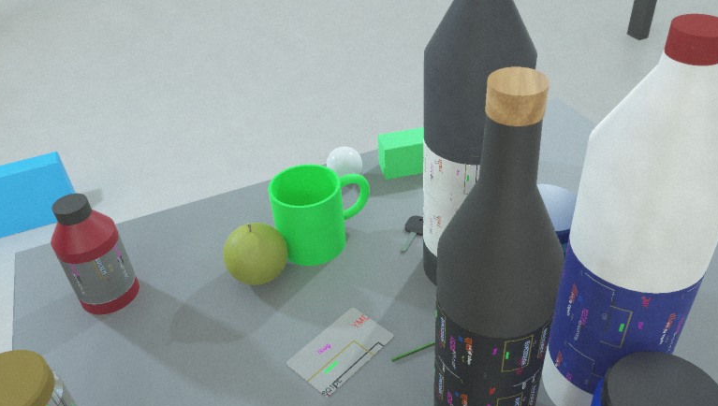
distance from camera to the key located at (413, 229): 0.671 meters
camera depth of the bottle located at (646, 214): 0.349 meters
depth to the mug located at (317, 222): 0.608 meters
